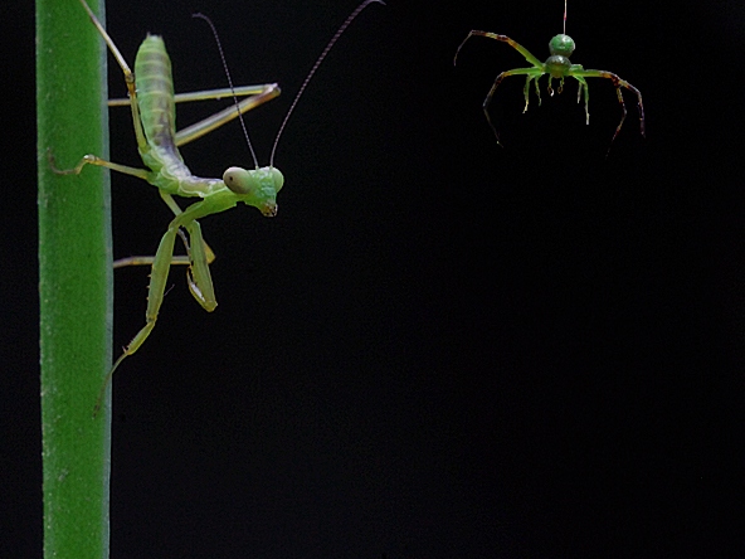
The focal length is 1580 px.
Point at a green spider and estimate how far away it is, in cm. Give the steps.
Location: (555, 67)
Endpoints: (470, 32), (643, 120)
Span in pixels = √((643 - 470)² + (120 - 32)²) = 194 px
Actual span ≈ 1.5 cm
Distance from the camera = focal length × actual span / span in pixels = 1580 × 1.5 / 194 = 12.2 cm
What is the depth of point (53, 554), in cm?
8.7
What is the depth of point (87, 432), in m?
0.086
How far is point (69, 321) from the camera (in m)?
0.086
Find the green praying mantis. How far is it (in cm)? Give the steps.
Location: (171, 164)
Endpoints: (96, 409), (198, 13)
Span in pixels = √((198 - 96)² + (409 - 13)²) = 409 px
Actual span ≈ 2.8 cm
Distance from the camera = focal length × actual span / span in pixels = 1580 × 2.8 / 409 = 10.8 cm
